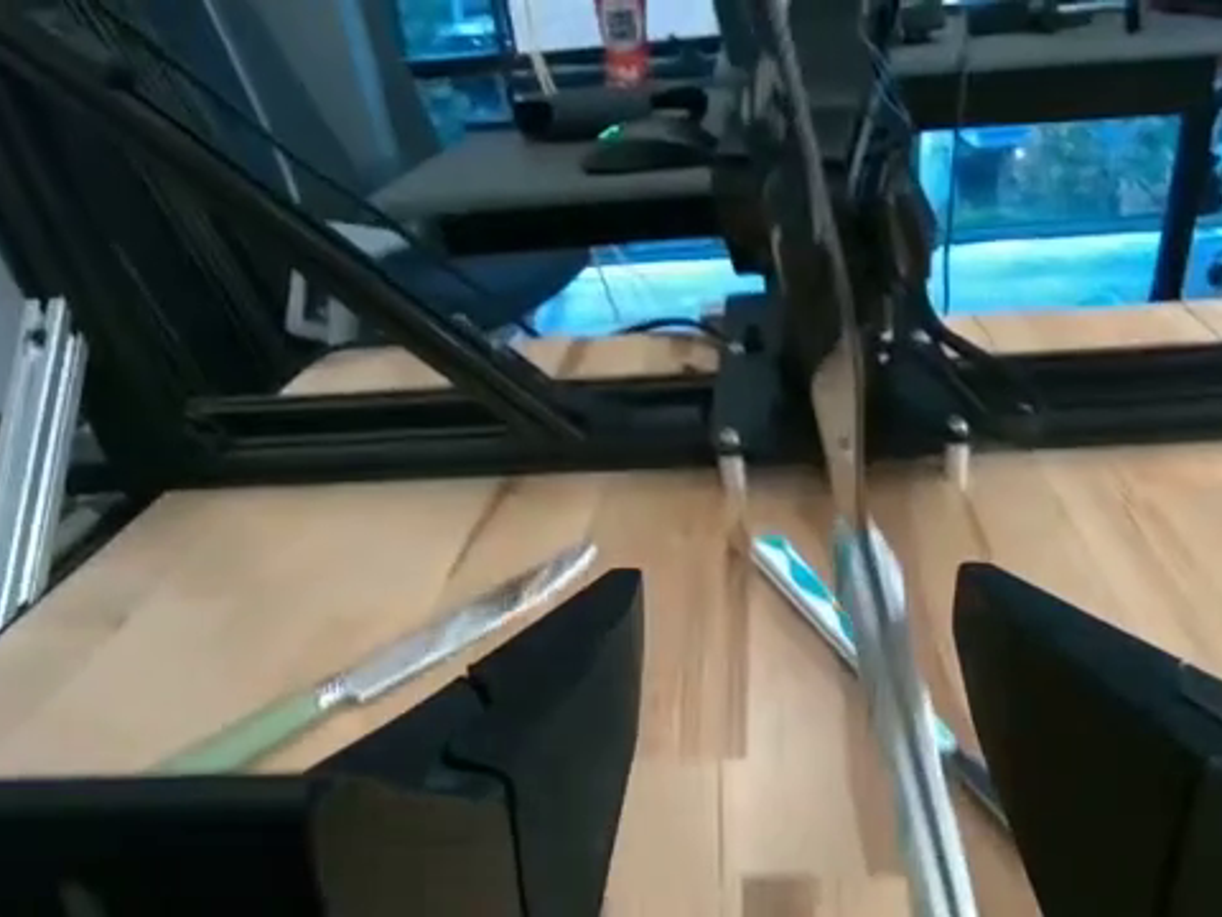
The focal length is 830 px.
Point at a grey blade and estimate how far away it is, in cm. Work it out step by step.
Location: (418, 650)
Edges: (344, 692), (594, 555)
Size in the image = sqrt((594 - 344)^2 + (692 - 555)^2) = 285 px
Real size ≈ 10.9 cm
Distance = focal length * real size / size in the image = 830 * 10.9 / 285 = 31.7 cm
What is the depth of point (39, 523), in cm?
36.7
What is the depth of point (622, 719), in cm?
9.0
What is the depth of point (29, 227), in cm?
36.1
